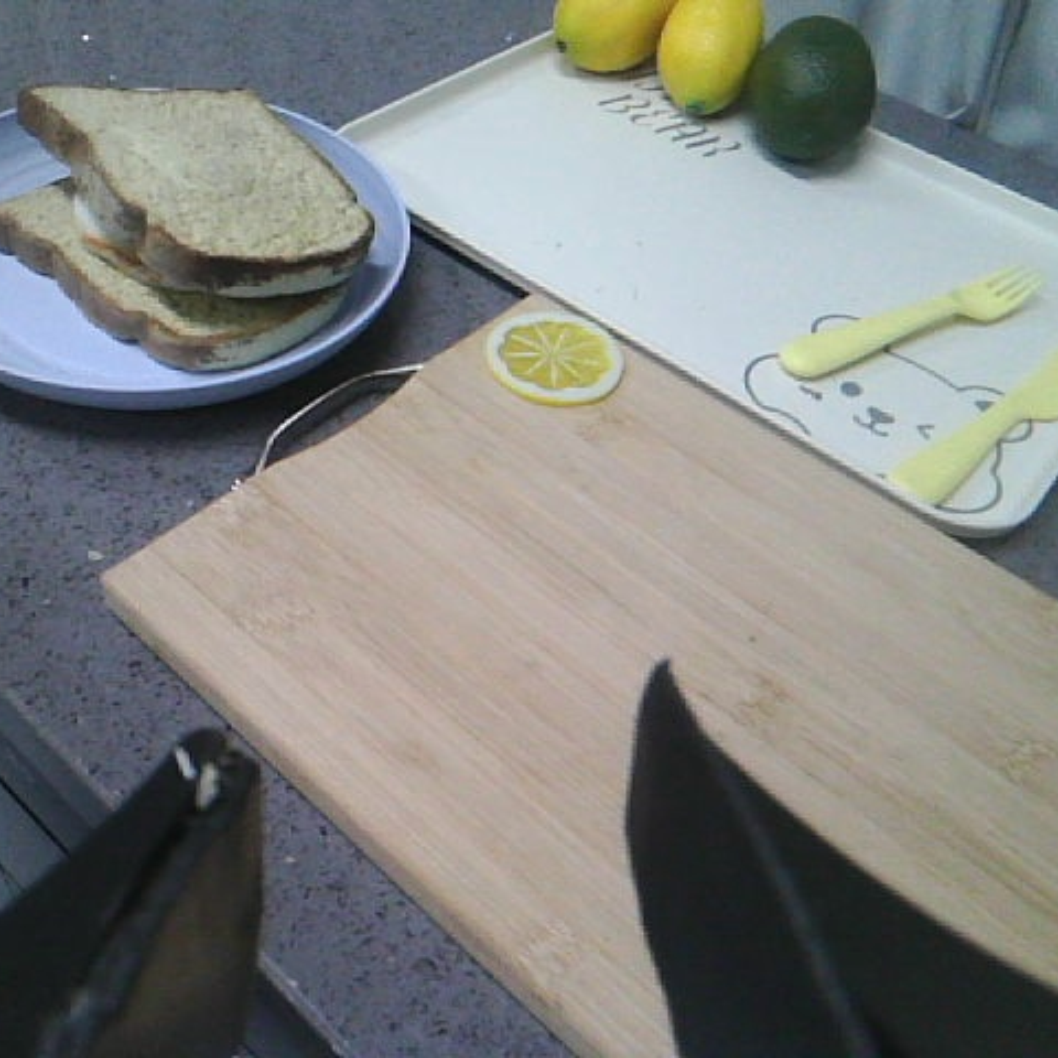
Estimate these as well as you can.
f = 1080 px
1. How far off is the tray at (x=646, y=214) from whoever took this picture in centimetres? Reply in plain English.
Somewhere near 56.7 cm.
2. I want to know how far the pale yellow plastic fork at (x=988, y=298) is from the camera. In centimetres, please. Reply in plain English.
I'd estimate 52.9 cm.
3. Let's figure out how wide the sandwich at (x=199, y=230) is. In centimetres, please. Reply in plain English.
About 15.5 cm, judging by the image.
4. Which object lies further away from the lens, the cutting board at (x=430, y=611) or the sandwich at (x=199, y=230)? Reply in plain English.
Probably the sandwich.
